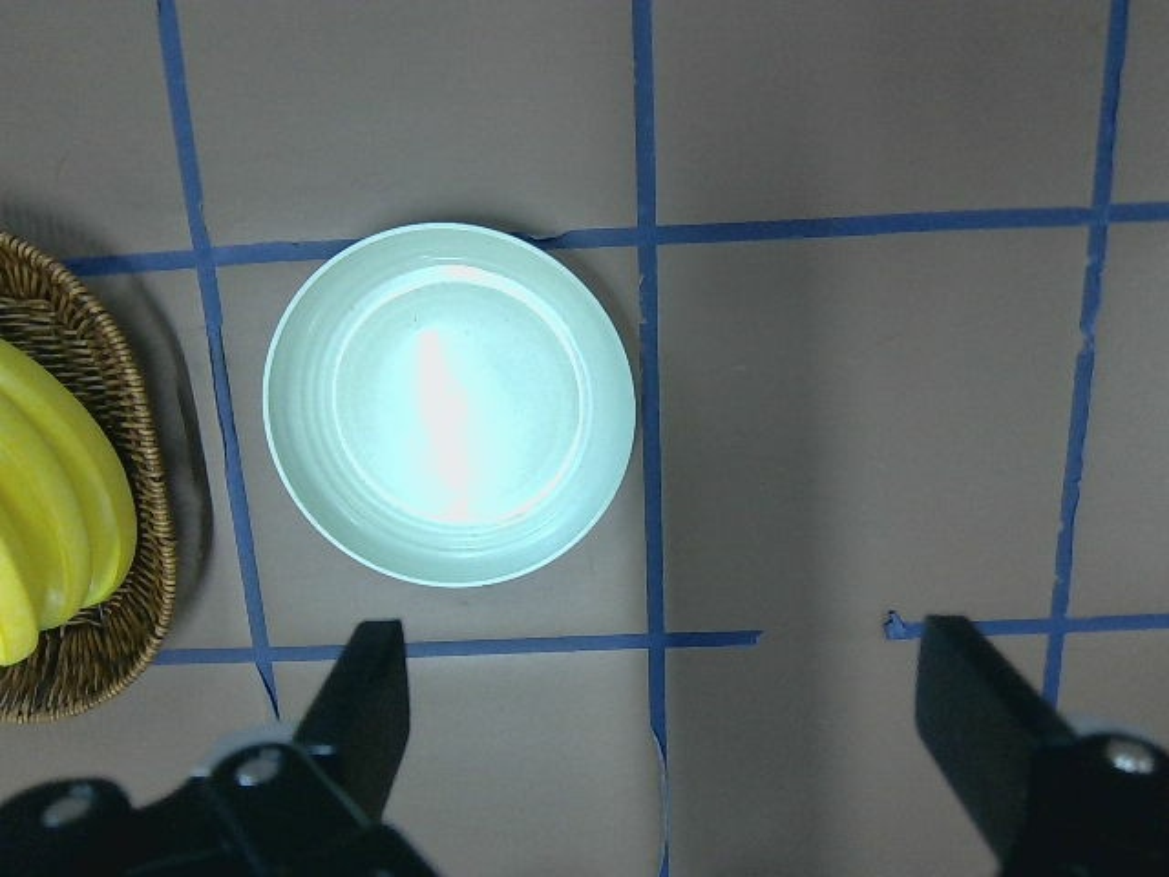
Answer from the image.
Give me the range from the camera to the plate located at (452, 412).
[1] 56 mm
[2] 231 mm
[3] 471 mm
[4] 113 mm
[3]
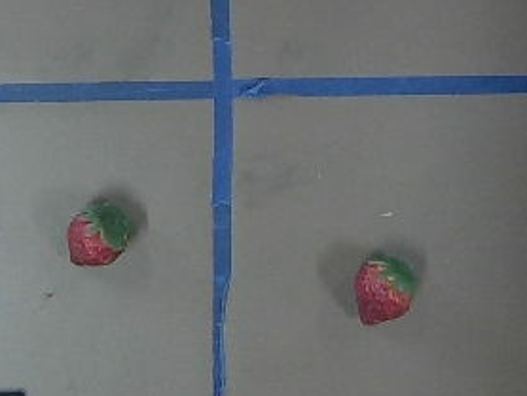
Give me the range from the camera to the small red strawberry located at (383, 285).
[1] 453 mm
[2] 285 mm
[1]
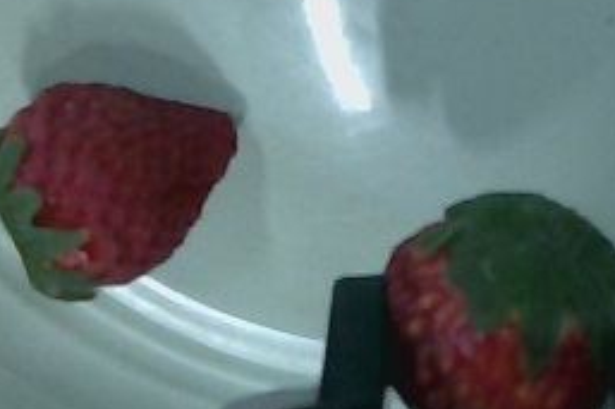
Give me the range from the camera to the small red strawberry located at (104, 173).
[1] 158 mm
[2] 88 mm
[1]
